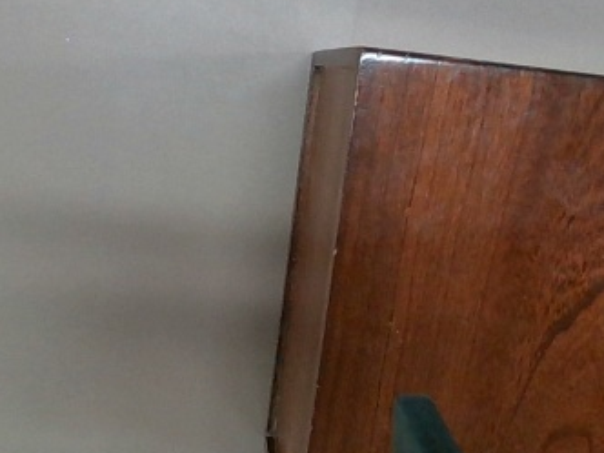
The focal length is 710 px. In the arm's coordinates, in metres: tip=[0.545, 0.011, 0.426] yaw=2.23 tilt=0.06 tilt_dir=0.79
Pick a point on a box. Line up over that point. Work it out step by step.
Box: pixel (537, 312)
Where the gripper would land: (215, 151)
Offset right in the image ≈ 0.184 m
Offset up in the image ≈ -0.065 m
Image right, in the arm's axes = (cos(yaw), sin(yaw)) = (cos(2.23), sin(2.23)) = (-0.612, 0.790)
Image up, in the arm's axes = (-sin(yaw), cos(yaw)) = (-0.790, -0.612)
Move = offset right × image right + offset up × image up = 0.184 × (-0.612, 0.790) + (-0.065) × (-0.790, -0.612) = (-0.061, 0.185) m
Target = tip + move = (0.545, 0.011) + (-0.061, 0.185) = (0.484, 0.196) m
Length of the move = √((-0.061)² + 0.185²) = 0.195 m
Lined up already (within 0.02 m)? 0.195 ≥ 0.02, so no
